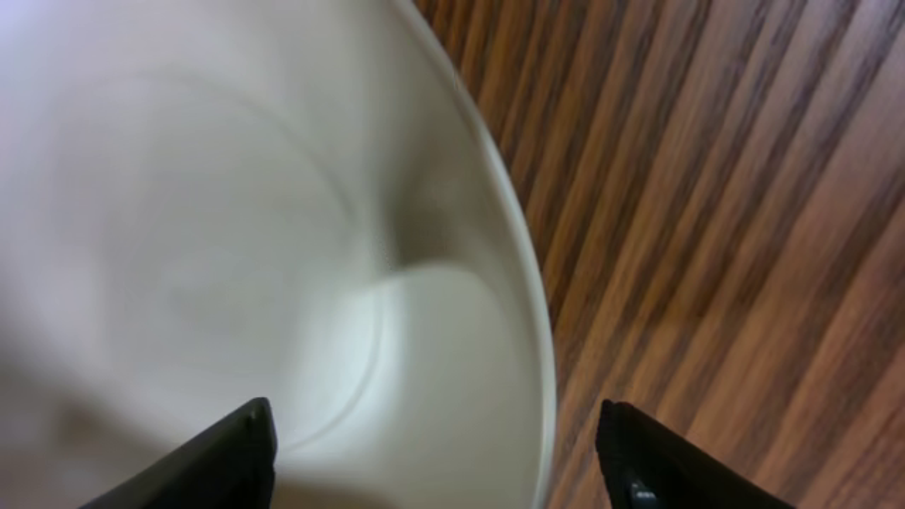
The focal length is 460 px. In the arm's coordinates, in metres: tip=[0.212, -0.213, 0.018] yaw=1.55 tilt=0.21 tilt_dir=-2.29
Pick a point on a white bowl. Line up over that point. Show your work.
White bowl: pixel (265, 232)
Spot straight below the gripper: (464, 357)
Error right in the picture ≈ -0.053 m
Error up in the picture ≈ 0.031 m
Picture right, in the arm's axes = (cos(yaw), sin(yaw)) = (cos(1.55), sin(1.55)) = (0.021, 1.000)
Picture up, in the arm's axes = (-sin(yaw), cos(yaw)) = (-1.000, 0.021)
Move = error right × picture right + error up × picture up = -0.053 × (0.021, 1.000) + 0.031 × (-1.000, 0.021) = (-0.032, -0.052) m
New position = tip + move = (0.212, -0.213) + (-0.032, -0.052) = (0.180, -0.265) m
Distance to move = √((-0.032)² + (-0.052)²) = 0.061 m
Lined up before the move (within 0.02 m)? 0.061 ≥ 0.02, so no
